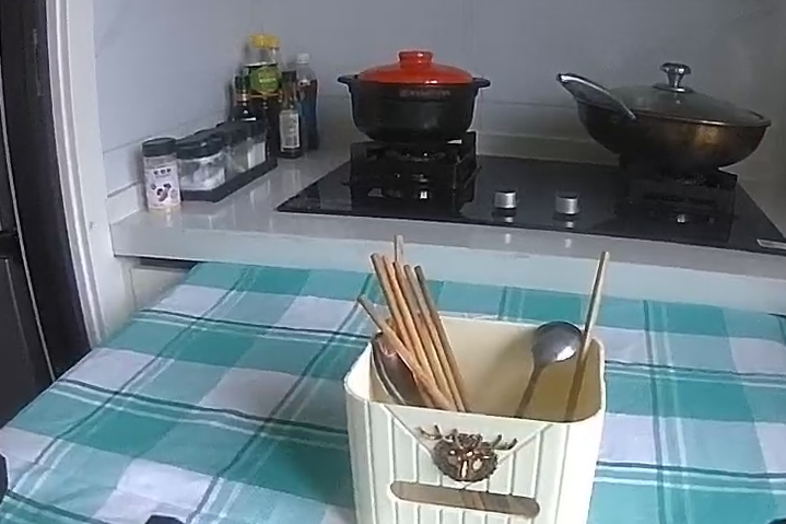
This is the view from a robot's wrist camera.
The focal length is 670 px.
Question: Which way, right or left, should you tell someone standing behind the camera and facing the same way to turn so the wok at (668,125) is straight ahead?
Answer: right

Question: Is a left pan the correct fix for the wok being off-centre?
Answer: no

